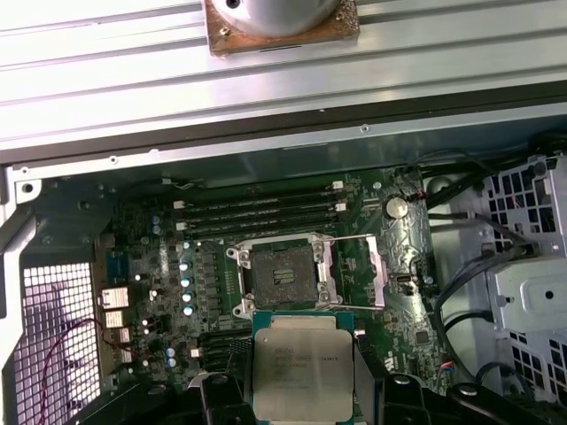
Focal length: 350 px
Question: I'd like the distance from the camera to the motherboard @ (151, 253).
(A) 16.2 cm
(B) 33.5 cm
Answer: (B)

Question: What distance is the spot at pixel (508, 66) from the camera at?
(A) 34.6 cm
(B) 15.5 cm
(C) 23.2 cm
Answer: (A)

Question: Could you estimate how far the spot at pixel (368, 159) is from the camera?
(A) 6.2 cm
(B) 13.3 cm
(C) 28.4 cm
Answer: (C)

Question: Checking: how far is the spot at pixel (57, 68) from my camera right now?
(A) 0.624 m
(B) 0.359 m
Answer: (B)

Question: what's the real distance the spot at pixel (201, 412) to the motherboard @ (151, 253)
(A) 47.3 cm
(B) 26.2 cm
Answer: (B)

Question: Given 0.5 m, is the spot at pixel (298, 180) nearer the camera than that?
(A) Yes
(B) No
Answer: (A)

